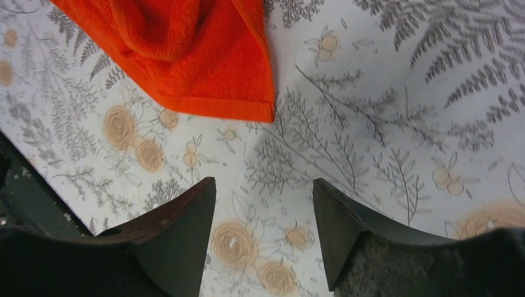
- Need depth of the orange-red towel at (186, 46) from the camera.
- About 16.4 centimetres.
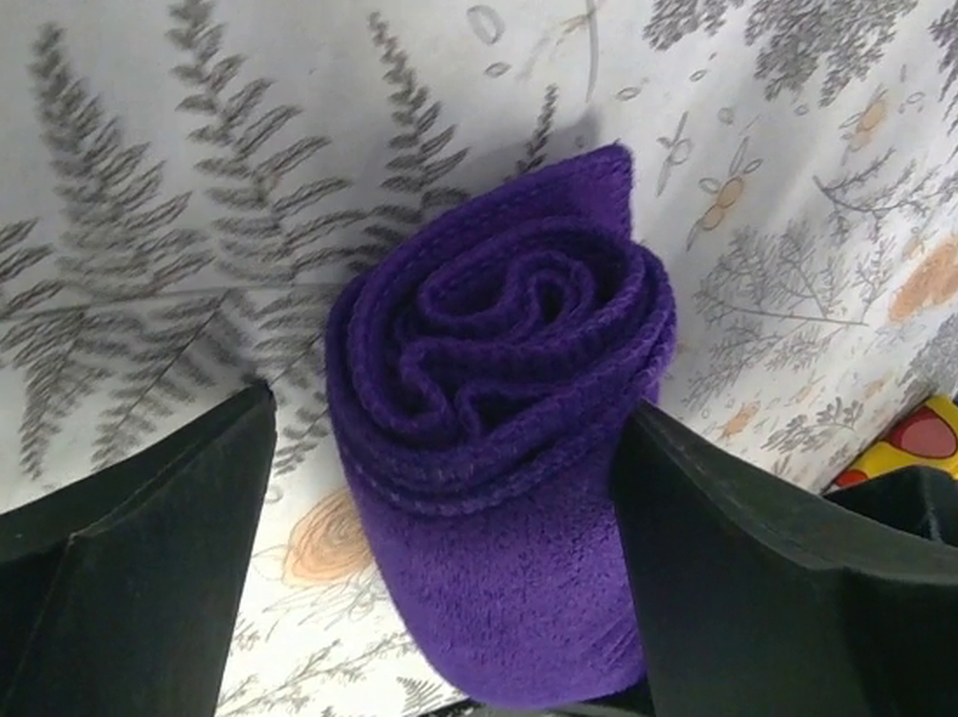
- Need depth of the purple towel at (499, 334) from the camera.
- About 13.5 centimetres.
